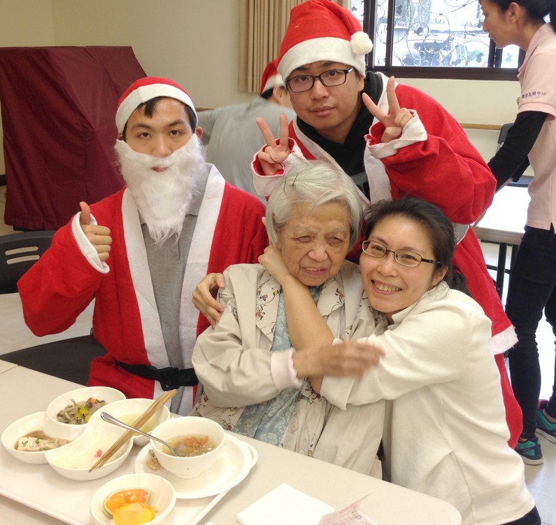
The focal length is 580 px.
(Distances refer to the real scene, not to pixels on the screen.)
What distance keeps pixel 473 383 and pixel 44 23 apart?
7842 mm

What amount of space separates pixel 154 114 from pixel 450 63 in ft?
14.6

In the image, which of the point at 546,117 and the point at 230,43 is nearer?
the point at 546,117

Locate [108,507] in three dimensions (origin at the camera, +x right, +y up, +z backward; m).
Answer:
(-0.29, -0.42, -1.00)

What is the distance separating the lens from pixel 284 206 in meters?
1.51

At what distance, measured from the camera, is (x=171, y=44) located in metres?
6.68

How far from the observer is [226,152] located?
244 cm

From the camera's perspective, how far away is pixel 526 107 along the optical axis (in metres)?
2.13

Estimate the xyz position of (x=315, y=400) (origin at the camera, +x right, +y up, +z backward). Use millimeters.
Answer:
(92, -336, -1406)

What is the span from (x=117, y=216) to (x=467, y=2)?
459 cm

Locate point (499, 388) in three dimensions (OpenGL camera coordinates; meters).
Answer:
(0.52, -0.30, -1.36)

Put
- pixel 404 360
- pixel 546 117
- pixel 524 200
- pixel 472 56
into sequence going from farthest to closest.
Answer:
pixel 472 56, pixel 524 200, pixel 546 117, pixel 404 360

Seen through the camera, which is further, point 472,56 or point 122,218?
point 472,56

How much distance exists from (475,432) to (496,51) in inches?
185

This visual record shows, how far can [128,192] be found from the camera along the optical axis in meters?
1.80

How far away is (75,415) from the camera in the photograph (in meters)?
1.29

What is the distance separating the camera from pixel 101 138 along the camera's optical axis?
17.3 ft

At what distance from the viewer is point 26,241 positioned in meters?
2.12

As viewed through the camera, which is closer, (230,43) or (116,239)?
(116,239)

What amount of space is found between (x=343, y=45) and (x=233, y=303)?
0.81 m

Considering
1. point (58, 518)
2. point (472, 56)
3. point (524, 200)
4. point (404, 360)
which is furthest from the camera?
point (472, 56)

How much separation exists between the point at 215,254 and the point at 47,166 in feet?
14.0

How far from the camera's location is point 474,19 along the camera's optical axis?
17.1 feet
